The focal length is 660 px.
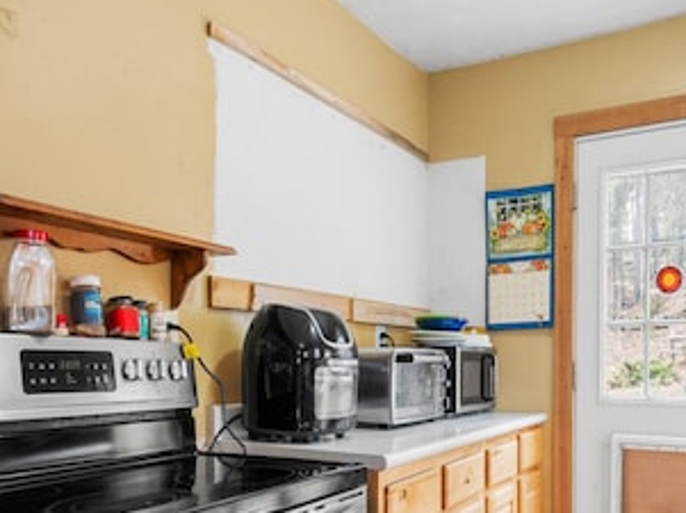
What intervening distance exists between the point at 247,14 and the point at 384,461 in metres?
1.44

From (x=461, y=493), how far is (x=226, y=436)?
721 mm

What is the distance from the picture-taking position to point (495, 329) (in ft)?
9.27

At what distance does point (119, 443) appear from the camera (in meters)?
1.50

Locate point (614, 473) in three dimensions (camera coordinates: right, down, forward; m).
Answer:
(1.09, 0.87, 2.45)

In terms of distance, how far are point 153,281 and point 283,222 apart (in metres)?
0.58

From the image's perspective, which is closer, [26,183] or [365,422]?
[26,183]

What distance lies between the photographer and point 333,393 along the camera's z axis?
1.78m

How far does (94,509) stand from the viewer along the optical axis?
3.44ft

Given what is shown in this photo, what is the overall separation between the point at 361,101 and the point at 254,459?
1596 millimetres

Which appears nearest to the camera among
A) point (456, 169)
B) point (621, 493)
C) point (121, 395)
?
point (121, 395)

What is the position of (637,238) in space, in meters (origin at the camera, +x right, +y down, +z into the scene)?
(1.19, -0.07, 2.57)

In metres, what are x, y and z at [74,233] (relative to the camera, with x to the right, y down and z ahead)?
(-0.59, -0.04, 1.56)

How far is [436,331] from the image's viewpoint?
8.37 feet

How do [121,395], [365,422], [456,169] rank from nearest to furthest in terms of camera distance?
1. [121,395]
2. [365,422]
3. [456,169]

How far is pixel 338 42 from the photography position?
2.61 metres

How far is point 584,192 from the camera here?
8.87ft

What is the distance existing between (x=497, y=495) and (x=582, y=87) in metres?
1.71

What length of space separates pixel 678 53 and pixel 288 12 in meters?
1.50

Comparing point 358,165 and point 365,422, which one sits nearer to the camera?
point 365,422

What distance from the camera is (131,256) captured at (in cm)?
169

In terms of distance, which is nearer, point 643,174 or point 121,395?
point 121,395

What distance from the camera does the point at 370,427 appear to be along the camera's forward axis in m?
2.04
